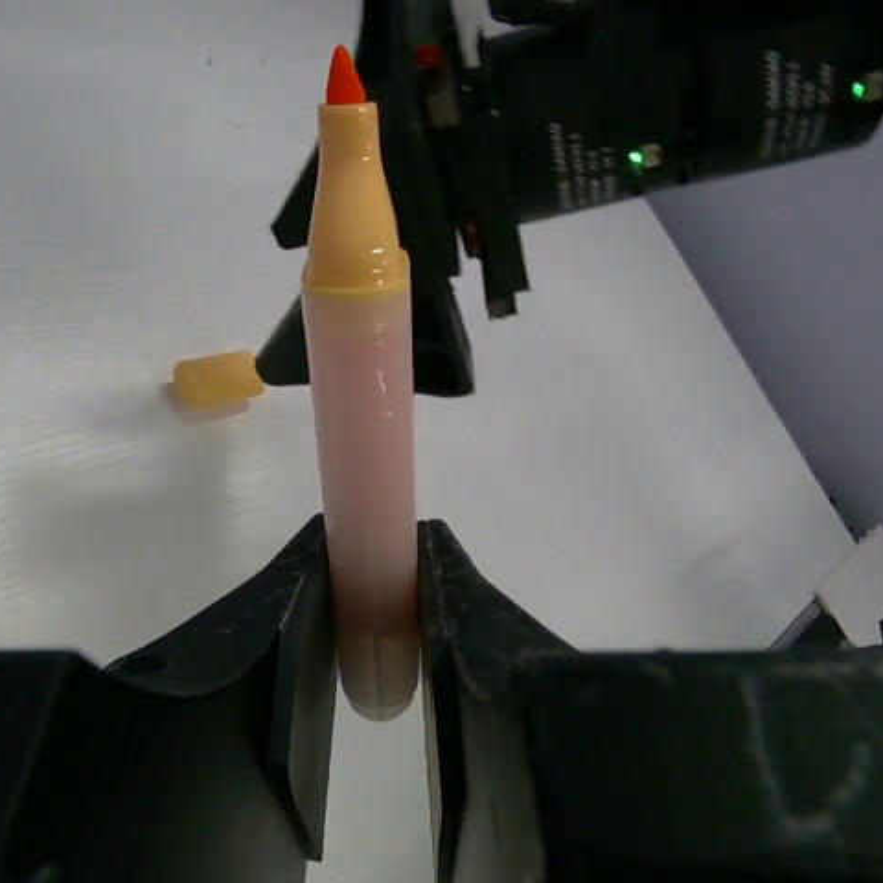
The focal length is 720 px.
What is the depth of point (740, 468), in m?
0.610
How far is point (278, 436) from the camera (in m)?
0.361
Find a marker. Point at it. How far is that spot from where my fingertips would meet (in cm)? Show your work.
Where the fingertips would meet: at (379, 530), depth: about 14.9 cm
Marker: at (355, 284), depth: about 8.7 cm
Ahead = object depth - fingertip depth = 8.7 - 14.9 = -6.2 cm
Right of the fingertips: about 0.0 cm
Down from the fingertips: about -3.7 cm
Straight-line distance = sqrt(ahead^2 + right^2 + down^2) = sqrt((-6.2)^2 + 0.0^2 + (-3.7)^2) = 7.2 cm
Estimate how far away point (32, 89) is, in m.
0.370
